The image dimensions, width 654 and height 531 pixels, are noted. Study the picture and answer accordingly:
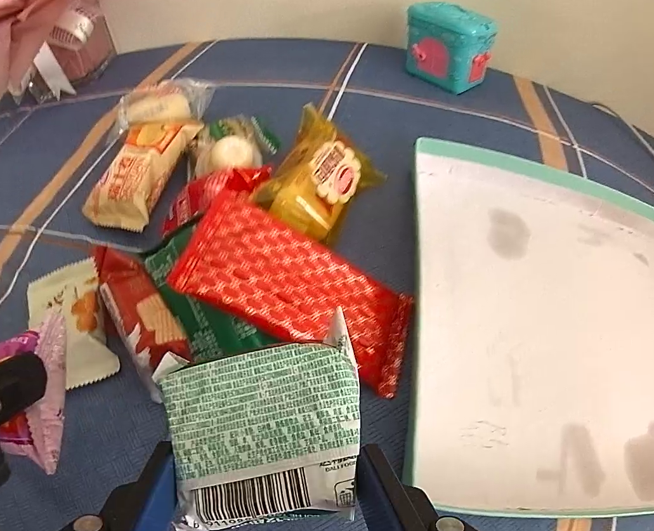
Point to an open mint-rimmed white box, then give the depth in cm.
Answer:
[568,339], 20.9 cm

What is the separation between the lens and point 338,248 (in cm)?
24.6

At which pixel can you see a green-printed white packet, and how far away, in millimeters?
[264,415], 102 millimeters

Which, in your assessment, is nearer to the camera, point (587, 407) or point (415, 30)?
point (587, 407)

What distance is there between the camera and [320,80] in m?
0.378

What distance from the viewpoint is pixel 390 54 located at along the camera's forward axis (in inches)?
17.18

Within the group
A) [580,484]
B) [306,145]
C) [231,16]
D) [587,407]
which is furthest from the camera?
[231,16]

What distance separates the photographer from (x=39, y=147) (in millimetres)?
352

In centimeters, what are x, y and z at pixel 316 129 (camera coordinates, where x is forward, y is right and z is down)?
(24.8, -0.4, -9.0)

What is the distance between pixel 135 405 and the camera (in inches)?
7.14

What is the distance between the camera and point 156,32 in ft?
1.575

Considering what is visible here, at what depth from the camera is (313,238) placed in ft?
0.734

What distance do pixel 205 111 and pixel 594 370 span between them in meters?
0.380

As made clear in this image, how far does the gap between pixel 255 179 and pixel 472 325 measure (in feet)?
0.504

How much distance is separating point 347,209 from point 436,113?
0.582 feet

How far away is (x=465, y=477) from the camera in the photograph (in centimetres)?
16.3

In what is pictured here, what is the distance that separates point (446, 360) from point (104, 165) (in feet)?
1.062

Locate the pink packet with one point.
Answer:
(52,408)

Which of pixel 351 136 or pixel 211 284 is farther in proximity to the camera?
pixel 351 136

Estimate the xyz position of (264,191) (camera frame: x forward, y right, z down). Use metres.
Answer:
(0.224, -0.035, -0.044)

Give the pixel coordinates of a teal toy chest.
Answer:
(448, 50)
